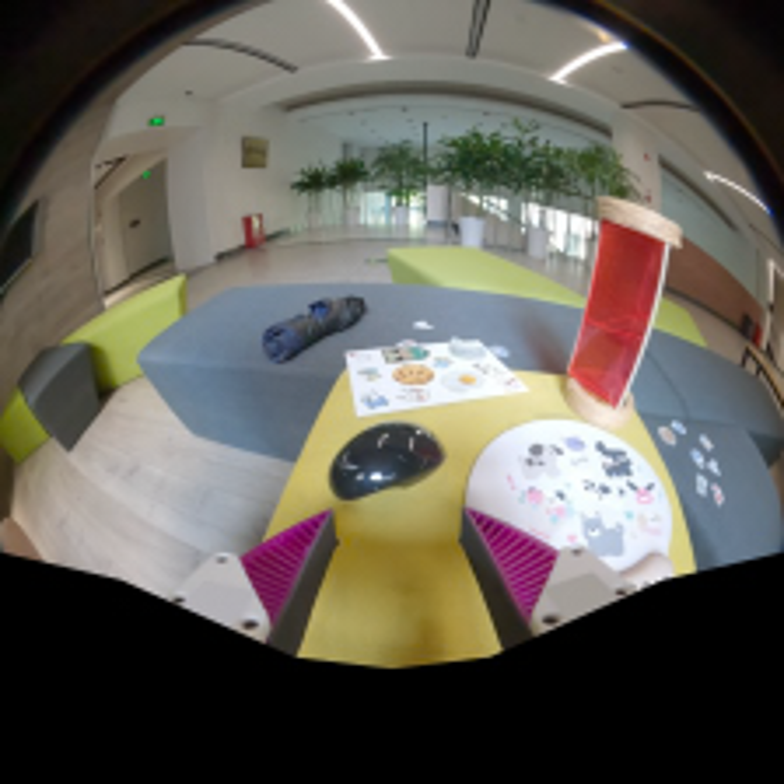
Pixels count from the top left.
[INFO] the black mouse at 386,456 size along longest axis: 9.3 cm
